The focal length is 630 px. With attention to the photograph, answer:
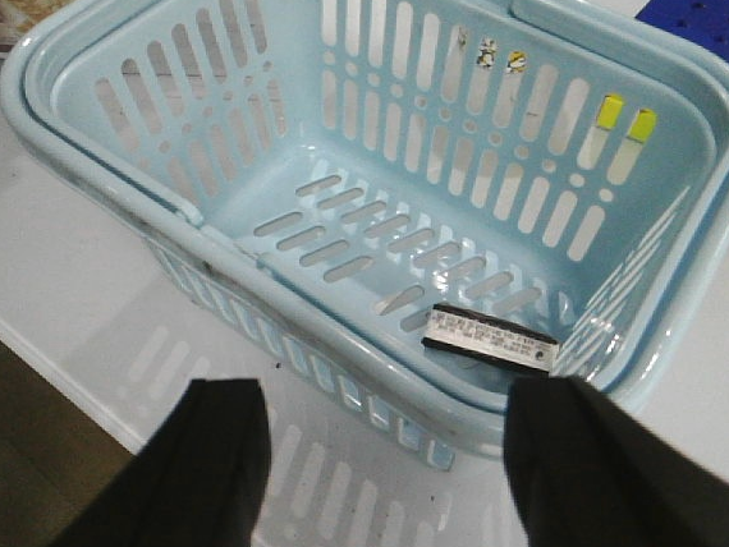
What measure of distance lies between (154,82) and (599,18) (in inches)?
9.49

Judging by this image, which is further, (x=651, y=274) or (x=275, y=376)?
(x=275, y=376)

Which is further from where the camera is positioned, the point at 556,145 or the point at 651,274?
the point at 556,145

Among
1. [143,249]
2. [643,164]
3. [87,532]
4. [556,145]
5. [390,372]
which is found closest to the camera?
[87,532]

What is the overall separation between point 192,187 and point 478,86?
0.200 m

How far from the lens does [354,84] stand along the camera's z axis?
43.9 cm

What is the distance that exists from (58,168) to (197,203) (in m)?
0.171

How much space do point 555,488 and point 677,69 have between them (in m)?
0.280

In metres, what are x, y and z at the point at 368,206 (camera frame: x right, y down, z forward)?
(0.003, -0.051, 0.476)

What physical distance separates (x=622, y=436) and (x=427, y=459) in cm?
28.3

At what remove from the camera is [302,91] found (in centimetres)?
46.4

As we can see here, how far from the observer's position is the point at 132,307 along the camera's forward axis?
0.437m

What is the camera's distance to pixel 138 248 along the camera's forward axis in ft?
1.517

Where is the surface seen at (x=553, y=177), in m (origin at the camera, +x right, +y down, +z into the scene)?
(0.117, -0.060, 0.387)

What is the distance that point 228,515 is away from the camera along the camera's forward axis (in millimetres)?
84

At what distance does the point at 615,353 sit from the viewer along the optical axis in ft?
0.711

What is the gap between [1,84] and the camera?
0.283m

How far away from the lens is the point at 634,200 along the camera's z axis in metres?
0.354

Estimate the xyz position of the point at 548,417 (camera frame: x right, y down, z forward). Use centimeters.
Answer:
(2.9, 2.3, 10.0)

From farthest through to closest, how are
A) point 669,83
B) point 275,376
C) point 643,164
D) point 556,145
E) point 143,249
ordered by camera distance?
1. point 143,249
2. point 275,376
3. point 556,145
4. point 643,164
5. point 669,83

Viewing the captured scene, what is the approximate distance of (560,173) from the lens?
382mm

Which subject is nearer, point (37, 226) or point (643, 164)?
point (643, 164)

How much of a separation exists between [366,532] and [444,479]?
5.4 centimetres
